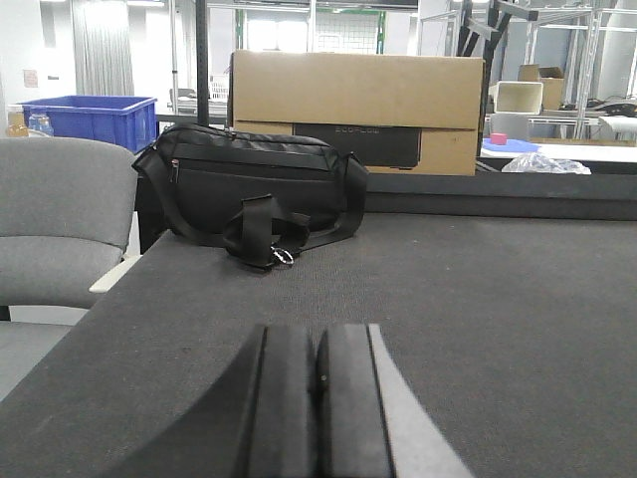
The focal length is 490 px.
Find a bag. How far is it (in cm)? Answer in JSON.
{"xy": [215, 206], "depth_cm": 74.6}
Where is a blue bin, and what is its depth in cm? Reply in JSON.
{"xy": [117, 119], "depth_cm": 139.5}
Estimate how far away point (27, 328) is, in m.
1.107
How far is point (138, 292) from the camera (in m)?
0.561
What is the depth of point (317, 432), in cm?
7.7
